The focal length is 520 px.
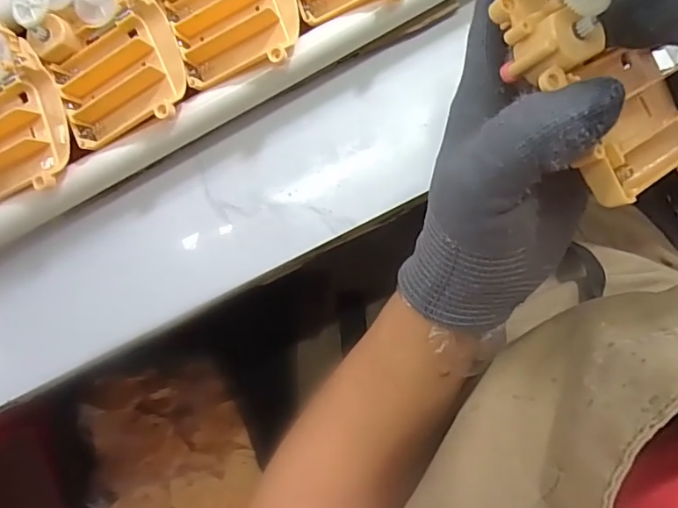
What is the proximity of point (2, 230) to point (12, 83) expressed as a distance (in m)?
0.077

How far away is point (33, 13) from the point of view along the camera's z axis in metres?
0.265

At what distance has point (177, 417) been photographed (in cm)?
88.6

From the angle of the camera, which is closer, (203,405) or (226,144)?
(226,144)

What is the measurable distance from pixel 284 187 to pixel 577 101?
0.173m

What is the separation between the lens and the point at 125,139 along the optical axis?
0.914 feet

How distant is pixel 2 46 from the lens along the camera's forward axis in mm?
270

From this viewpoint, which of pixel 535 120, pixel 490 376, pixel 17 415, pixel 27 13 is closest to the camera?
pixel 535 120

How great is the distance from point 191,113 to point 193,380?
2.356 feet

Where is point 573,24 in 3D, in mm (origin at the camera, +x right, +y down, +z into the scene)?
(78, -77, 171)

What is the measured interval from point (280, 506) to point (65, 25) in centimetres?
27.2

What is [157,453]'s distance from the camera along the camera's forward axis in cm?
87.3

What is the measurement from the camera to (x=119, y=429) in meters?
0.885

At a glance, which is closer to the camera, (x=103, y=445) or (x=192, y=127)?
(x=192, y=127)

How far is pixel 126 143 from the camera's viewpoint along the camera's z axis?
0.279 metres

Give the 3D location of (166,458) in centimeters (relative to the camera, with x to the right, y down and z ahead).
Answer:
(-28.7, 33.8, 87.6)

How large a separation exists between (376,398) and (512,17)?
0.167m

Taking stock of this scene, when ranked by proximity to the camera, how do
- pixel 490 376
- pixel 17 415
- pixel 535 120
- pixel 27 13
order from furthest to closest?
1. pixel 17 415
2. pixel 27 13
3. pixel 490 376
4. pixel 535 120

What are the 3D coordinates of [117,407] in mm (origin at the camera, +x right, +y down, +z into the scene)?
(-378, 260, 897)

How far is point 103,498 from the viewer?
0.869 m

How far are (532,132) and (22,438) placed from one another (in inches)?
37.50

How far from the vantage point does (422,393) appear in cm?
24.1

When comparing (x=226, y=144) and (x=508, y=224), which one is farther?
(x=226, y=144)
